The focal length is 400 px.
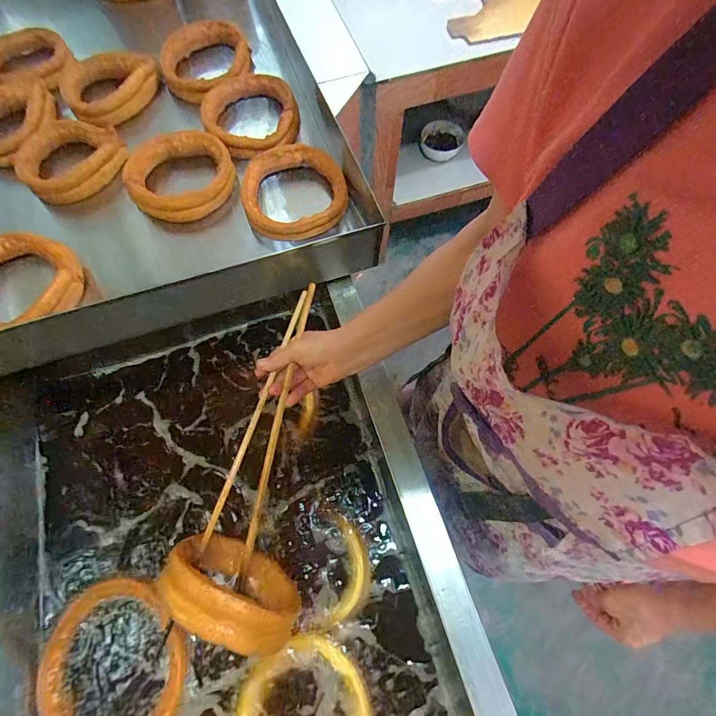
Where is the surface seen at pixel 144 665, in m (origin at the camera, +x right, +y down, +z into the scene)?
(-0.270, 0.386, 0.502)

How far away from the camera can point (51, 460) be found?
1.942ft

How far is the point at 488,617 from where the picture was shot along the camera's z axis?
1.16m

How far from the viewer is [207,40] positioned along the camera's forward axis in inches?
30.97

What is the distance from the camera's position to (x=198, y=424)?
1.998 ft

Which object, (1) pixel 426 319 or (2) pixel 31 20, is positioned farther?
(2) pixel 31 20

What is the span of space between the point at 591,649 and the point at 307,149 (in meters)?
1.52

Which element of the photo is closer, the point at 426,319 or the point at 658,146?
the point at 658,146

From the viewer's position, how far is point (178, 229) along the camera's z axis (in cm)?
64.7

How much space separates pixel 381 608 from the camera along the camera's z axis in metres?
0.52

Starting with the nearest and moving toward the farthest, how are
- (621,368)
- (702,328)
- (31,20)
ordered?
(702,328) → (621,368) → (31,20)

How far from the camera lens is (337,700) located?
48.9 centimetres

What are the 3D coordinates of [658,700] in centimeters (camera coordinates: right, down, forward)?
(85.1, 97.3, 119.8)

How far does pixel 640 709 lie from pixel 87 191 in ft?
6.14

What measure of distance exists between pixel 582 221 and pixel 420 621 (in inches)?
20.17

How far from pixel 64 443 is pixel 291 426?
0.35m

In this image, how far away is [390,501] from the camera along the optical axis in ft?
1.88

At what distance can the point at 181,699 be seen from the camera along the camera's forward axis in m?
0.49

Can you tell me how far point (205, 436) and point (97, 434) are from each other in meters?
0.17

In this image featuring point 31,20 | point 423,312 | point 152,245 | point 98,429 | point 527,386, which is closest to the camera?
point 527,386

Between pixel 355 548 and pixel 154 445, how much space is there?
0.33 m

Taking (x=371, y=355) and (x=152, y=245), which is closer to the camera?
(x=371, y=355)

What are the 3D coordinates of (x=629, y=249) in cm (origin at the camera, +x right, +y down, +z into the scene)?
(12.9, -5.2, 19.3)
